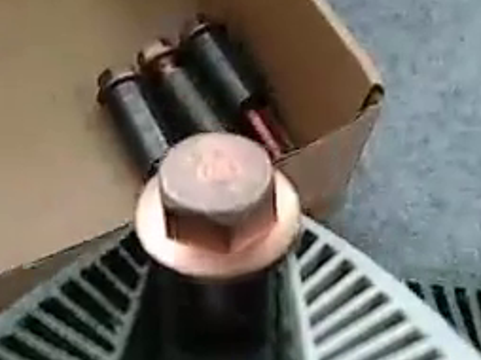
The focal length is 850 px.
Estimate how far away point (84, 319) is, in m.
0.101
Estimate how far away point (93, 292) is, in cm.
10.6
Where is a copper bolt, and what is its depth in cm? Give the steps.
Location: (220, 215)
Edge pixels: (159, 170), (285, 254)
Apparent size = √((285 − 159)² + (254 − 170)²) = 151 px
True size ≈ 2.0 cm
Depth = focal length × true size / apparent size = 850 × 2.0 / 151 = 11.3 cm
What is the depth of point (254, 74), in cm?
31.0
